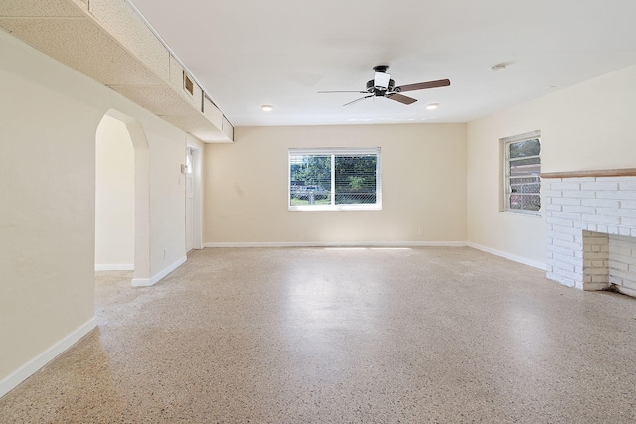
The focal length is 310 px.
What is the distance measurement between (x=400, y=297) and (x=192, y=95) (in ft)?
10.6

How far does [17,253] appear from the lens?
1864 mm

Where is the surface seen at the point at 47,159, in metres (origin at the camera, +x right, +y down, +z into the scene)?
(-1.83, -0.36, 2.07)

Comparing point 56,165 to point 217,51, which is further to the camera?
point 217,51

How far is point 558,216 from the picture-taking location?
373 centimetres

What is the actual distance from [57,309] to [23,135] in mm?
1190

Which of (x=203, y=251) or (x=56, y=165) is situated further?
(x=203, y=251)

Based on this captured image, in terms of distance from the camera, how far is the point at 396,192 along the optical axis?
20.5ft

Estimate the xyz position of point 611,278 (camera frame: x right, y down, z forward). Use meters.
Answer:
(3.30, 0.75, 3.45)

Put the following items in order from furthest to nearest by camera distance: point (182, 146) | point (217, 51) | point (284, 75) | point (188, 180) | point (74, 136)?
point (188, 180) → point (182, 146) → point (284, 75) → point (217, 51) → point (74, 136)

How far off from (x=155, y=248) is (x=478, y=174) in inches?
220

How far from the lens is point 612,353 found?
209 centimetres

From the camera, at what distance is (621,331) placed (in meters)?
2.44

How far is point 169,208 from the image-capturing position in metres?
4.27

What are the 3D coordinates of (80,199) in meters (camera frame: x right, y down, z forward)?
(-1.87, -0.10, 2.42)

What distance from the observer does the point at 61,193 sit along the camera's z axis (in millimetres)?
2211

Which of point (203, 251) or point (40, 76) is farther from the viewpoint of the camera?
point (203, 251)

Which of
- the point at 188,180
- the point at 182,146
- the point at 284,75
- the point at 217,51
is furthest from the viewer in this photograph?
the point at 188,180

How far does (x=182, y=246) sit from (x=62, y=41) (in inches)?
134

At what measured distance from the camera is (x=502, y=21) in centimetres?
240

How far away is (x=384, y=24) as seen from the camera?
8.00ft

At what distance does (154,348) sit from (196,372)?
20.7 inches

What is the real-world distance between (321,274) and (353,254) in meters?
1.40
